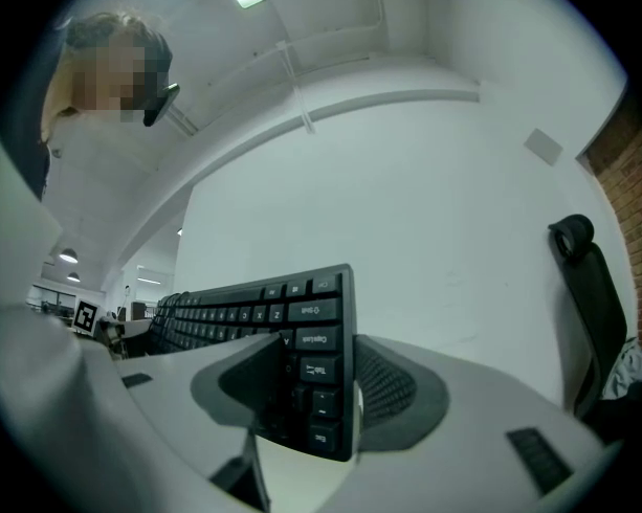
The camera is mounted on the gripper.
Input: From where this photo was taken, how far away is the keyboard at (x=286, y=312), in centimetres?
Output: 11.5 cm from the camera.
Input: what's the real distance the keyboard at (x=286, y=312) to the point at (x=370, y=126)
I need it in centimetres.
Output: Looks like 94.1 cm.
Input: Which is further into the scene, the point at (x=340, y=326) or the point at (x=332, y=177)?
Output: I think the point at (x=332, y=177).
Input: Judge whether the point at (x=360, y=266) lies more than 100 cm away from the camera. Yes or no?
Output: No
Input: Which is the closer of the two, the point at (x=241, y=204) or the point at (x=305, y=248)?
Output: The nearer one is the point at (x=305, y=248).
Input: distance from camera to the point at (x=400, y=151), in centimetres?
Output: Its depth is about 56.9 cm.
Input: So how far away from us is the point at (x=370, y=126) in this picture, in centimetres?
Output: 65.9 cm, roughly.
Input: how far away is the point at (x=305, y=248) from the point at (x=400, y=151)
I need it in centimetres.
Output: ~58.8 cm
